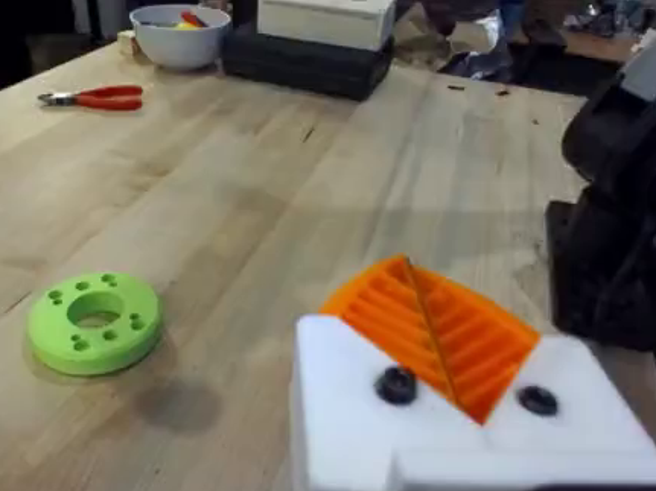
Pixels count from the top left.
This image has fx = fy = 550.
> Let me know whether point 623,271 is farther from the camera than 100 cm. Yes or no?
No.
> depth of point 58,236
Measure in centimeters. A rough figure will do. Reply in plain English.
Around 46 cm.
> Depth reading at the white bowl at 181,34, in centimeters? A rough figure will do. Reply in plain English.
It's roughly 78 cm from the lens.
